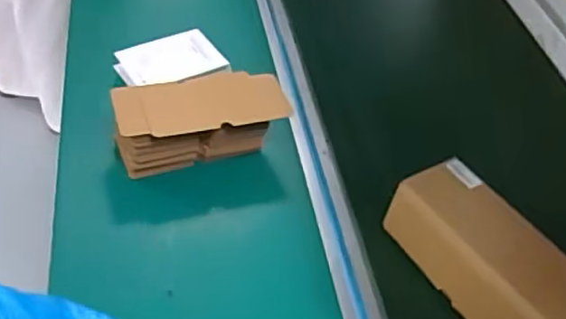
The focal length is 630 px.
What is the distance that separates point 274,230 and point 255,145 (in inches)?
4.46

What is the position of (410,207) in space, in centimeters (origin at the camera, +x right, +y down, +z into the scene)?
(13.9, 5.3, 70.7)

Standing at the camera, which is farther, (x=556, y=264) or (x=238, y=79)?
(x=238, y=79)

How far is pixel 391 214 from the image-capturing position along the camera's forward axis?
729mm

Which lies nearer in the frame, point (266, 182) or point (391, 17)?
point (266, 182)

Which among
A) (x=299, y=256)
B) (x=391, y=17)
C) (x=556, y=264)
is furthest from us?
(x=391, y=17)

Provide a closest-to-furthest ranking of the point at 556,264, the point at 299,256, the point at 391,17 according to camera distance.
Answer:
the point at 556,264, the point at 299,256, the point at 391,17

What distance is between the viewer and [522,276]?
0.665m

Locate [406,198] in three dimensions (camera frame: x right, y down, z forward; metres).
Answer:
(0.134, 0.043, 0.709)

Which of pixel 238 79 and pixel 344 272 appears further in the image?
pixel 238 79

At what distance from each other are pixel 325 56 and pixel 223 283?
114.1cm

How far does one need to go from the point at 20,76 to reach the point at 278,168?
1266mm

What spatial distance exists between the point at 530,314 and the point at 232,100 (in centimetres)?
39.2

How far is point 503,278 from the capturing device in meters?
0.665

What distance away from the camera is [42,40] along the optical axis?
1.599 meters

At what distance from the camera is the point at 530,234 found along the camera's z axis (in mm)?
690

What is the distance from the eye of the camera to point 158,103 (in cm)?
73.4

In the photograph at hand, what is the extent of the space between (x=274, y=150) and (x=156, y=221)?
167 millimetres

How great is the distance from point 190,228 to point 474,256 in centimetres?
31.4

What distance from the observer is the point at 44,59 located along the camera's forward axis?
1658mm

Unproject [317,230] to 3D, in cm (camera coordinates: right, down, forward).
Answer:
(3.9, 8.4, 74.3)

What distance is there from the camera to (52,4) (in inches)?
58.28

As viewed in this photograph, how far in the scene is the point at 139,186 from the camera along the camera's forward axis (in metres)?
0.749
